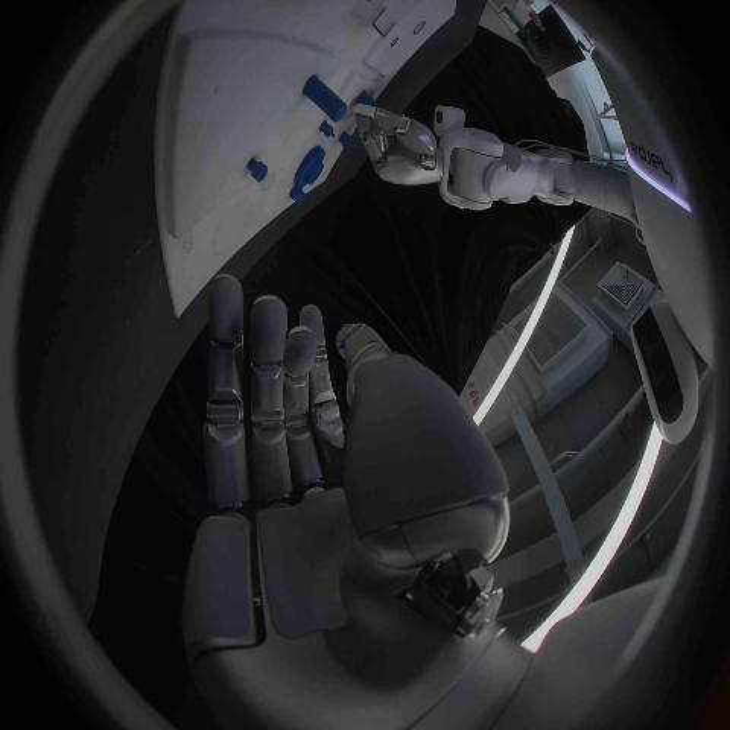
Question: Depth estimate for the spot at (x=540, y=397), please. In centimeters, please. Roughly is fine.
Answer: 146 centimeters

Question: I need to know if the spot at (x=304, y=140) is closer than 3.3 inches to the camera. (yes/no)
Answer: no

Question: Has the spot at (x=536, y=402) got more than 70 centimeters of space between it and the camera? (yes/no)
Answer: yes

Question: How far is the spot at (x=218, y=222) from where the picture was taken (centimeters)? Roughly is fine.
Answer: 15 centimeters

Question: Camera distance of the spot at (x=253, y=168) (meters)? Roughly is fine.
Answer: 0.12 meters

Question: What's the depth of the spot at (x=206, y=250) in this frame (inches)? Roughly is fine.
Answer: 6 inches

